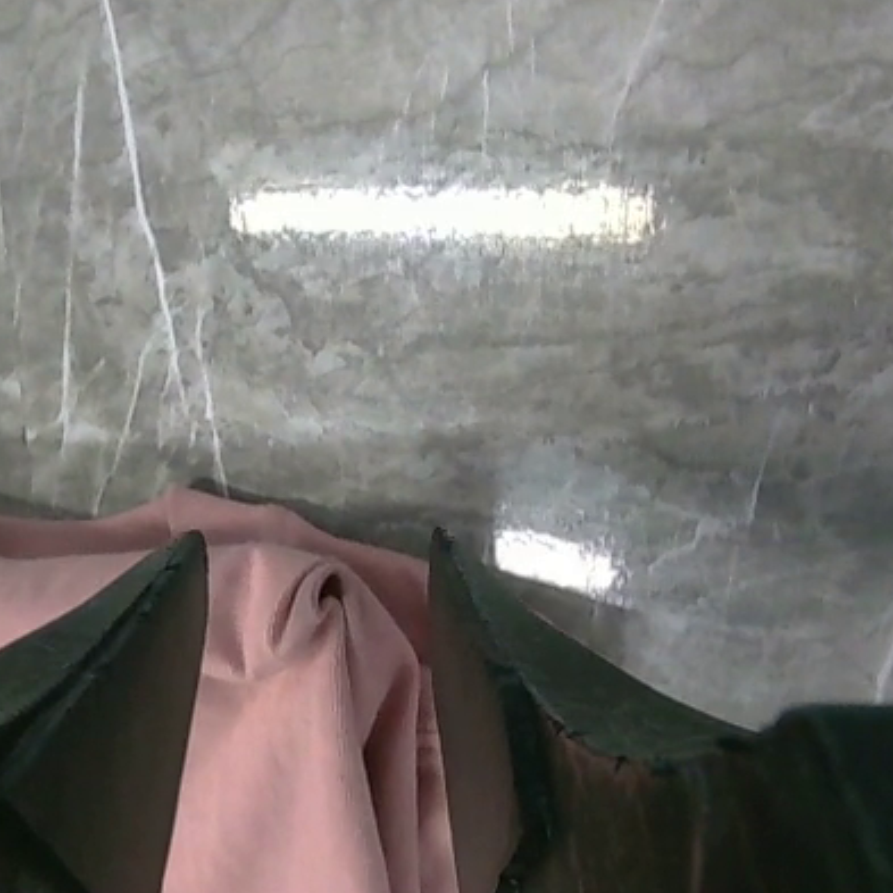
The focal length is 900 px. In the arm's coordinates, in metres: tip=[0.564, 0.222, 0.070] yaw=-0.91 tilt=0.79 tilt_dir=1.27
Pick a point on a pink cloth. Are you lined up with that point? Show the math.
Pink cloth: at (310, 869)
Going straight down, the gripper lands at: (437, 480)
Error right in the image ≈ -0.007 m
Error up in the image ≈ -0.071 m
Image right, in the arm's axes = (cos(yaw), sin(yaw)) = (cos(-0.91), sin(-0.91)) = (0.614, -0.790)
Image up, in the arm's axes = (-sin(yaw), cos(yaw)) = (0.790, 0.614)
Move = error right * image right + error up * image up = -0.007 * (0.614, -0.790) + (-0.071) * (0.790, 0.614) = (-0.060, -0.038) m
New position = tip + move = (0.564, 0.222) + (-0.060, -0.038) = (0.504, 0.184) m
Length of the move = sqrt((-0.060)^2 + (-0.038)^2) = 0.071 m
Lined up (within 0.02 m)? 0.071 >= 0.02, so no
